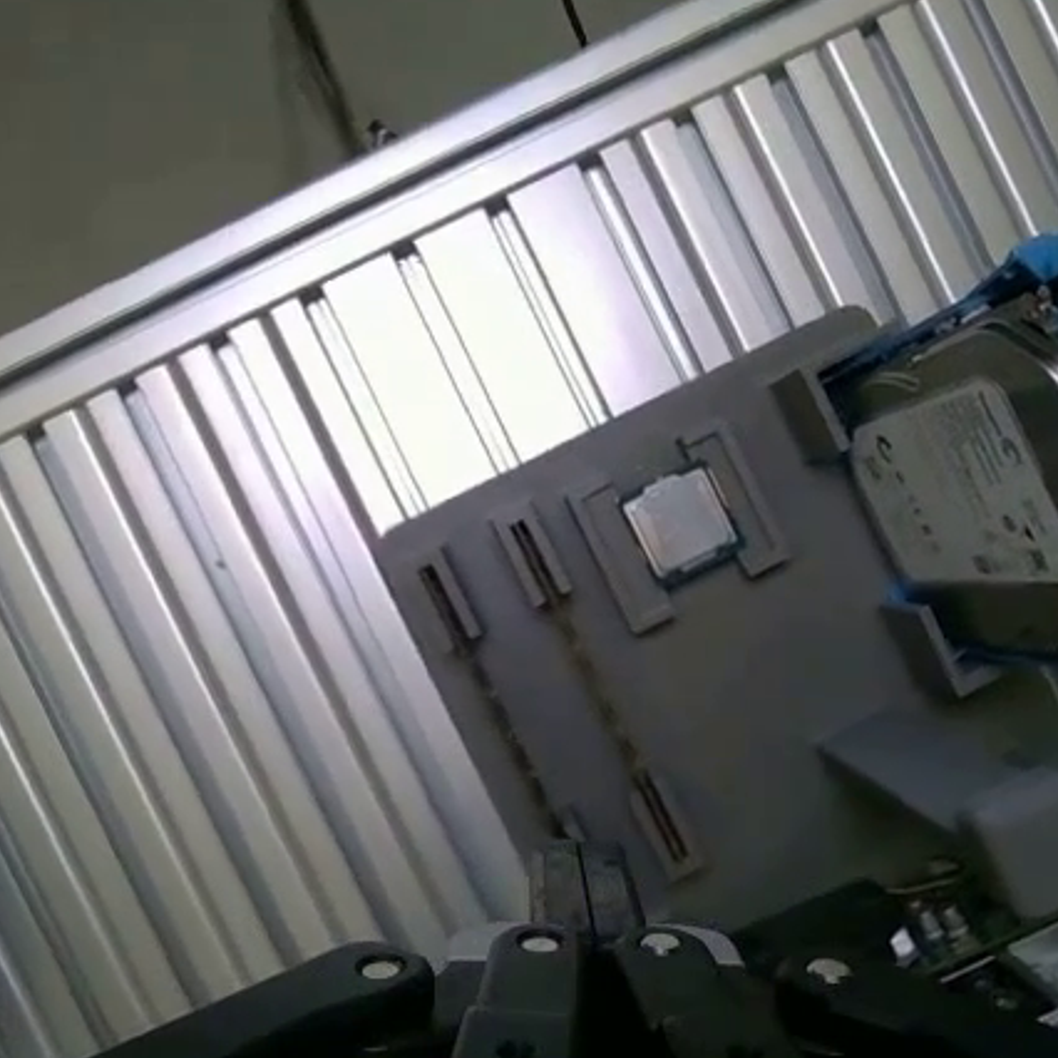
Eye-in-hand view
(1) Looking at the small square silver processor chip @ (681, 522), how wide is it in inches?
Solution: 1.3 in
